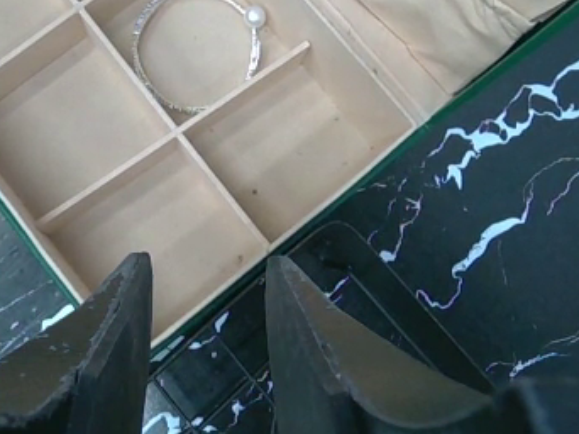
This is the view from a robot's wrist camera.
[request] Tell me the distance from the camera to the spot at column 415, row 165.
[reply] 14 inches.
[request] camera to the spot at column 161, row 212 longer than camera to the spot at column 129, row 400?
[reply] yes
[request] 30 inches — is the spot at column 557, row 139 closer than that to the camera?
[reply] yes
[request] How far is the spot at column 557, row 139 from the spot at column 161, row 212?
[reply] They're about 9 inches apart.
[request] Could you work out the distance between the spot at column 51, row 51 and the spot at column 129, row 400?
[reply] About 10 inches, straight-line.
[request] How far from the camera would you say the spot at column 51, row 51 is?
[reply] Depth: 13 inches.
